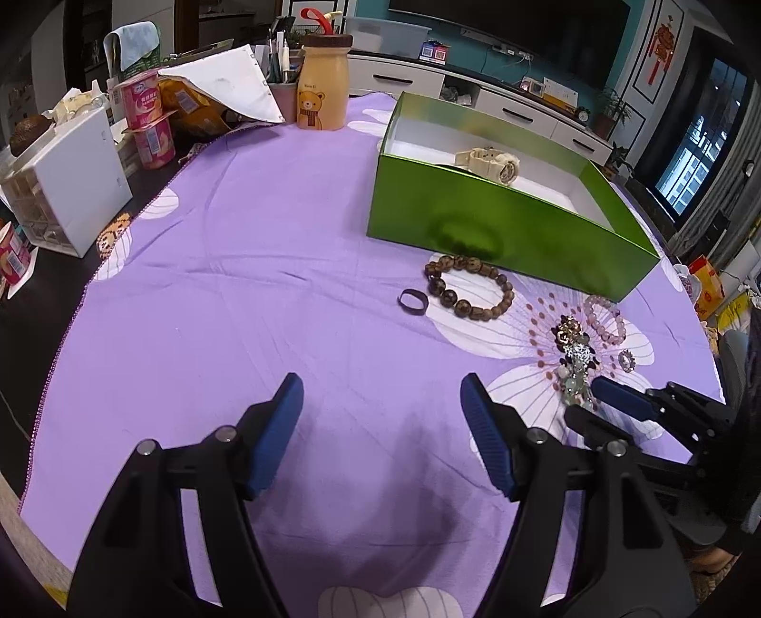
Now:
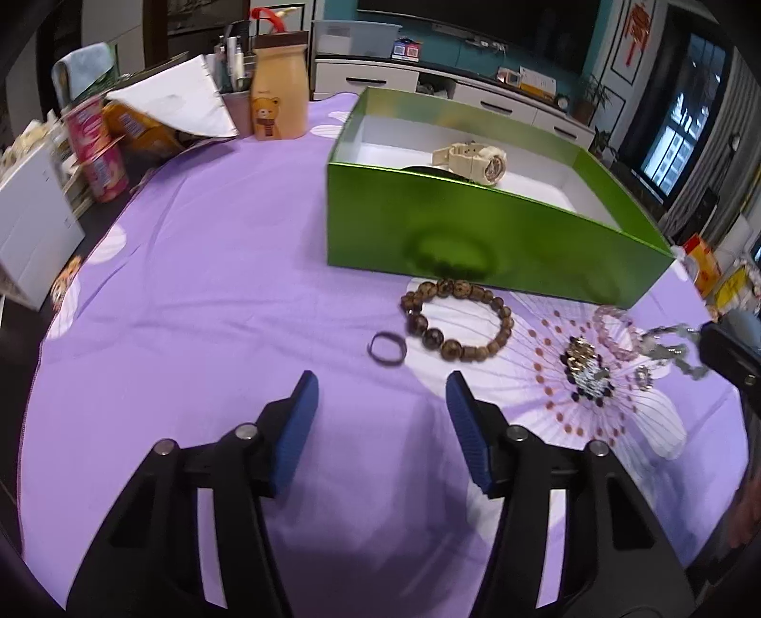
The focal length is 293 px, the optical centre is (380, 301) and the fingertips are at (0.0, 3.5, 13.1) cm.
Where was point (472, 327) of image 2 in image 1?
[480, 295]
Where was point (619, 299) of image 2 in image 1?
[608, 292]
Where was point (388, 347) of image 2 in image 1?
[414, 301]
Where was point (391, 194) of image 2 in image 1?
[424, 184]
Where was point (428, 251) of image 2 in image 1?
[448, 233]
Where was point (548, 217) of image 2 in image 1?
[550, 215]
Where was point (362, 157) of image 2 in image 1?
[395, 152]
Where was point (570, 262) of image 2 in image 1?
[567, 254]
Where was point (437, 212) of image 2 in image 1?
[459, 202]
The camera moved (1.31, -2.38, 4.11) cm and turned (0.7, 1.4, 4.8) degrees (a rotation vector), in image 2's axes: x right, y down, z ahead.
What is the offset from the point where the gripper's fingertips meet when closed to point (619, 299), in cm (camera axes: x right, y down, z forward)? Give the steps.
Same point in image 1: (608, 292)
Lens distortion: too large to triangulate
Estimated depth: about 19.2 cm
Right of the camera: about 20.8 cm
Down from the camera: about -0.2 cm
Offset = (right, down, depth) - fingertips = (20.8, -0.2, 19.2) - (0.0, 3.5, 13.1) = (20.8, -3.7, 6.1) cm
If I closed now, would that point be between the fingertips? no
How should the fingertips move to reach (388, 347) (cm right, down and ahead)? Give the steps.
Same point in image 1: (414, 301)
Lens distortion: small
Without the rotation = (414, 301) rotated by (-0.7, -1.4, -4.8) degrees = (407, 302)
Shift in y = 302 - 347 = -45 px
Pixels from centre = 302 - 301 = 1 px
Depth = (focal length * move down - pixels from centre * move ahead) / shift = (293 * (-2.38) - 1 * 4.11) / (-45) = (-697.34 - 4.11) / (-45) = -701.45 / (-45) = 15.6 cm
Right of the camera = (x - centre x) * depth / focal length = (388 - 380) * 15.6 / 293 = 0.4 cm
Down from the camera = (y - centre y) * depth / focal length = (347 - 301) * 15.6 / 293 = 2.4 cm
Offset = (right, down, depth) - fingertips = (0.4, 2.4, 15.6) - (0.0, 3.5, 13.1) = (0.4, -1.1, 2.5) cm
If I closed now, would that point be between the fingertips? no
